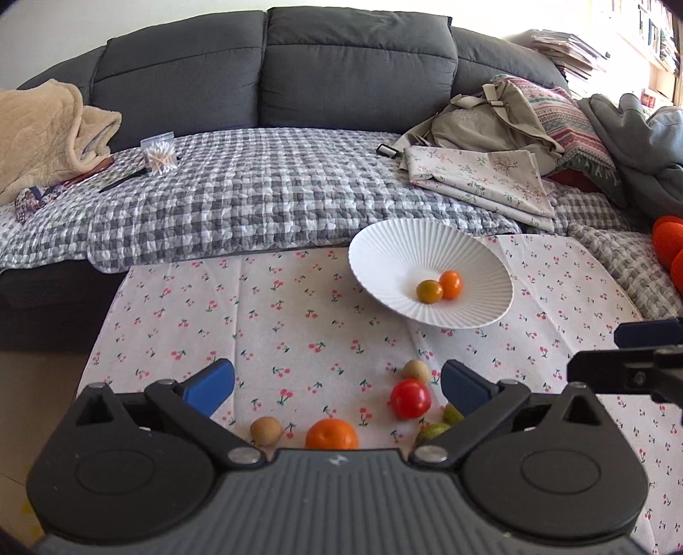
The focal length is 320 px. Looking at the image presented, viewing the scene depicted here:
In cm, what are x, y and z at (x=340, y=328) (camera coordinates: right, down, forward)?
(0.3, 4.6, 35.5)

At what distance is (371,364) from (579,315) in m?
0.333

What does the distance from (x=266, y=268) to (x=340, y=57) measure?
2.369ft

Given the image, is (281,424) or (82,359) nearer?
(281,424)

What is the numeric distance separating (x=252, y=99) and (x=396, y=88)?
420 millimetres

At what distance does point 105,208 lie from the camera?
1.408ft

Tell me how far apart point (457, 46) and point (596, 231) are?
0.766 metres

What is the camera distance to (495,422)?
0.069 meters

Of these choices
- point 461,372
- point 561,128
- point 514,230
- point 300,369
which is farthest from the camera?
point 561,128

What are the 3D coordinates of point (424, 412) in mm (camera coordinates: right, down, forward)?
(80, 114, 267)

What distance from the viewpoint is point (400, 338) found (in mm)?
345

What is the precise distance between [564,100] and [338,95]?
0.668 metres

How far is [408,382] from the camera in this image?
0.891 ft

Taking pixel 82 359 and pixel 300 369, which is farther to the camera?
pixel 82 359

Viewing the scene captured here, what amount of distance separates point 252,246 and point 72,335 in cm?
49.4

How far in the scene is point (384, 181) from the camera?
0.527 meters

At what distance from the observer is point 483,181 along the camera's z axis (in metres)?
0.567

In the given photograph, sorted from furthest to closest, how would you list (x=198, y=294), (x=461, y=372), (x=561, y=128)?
(x=561, y=128) → (x=198, y=294) → (x=461, y=372)

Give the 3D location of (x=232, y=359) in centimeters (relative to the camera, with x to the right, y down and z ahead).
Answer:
(-11.0, 7.6, 31.5)

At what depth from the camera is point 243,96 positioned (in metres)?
0.774

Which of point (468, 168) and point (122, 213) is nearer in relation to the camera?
point (122, 213)

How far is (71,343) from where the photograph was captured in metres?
0.537

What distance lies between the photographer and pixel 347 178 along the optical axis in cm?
51.9
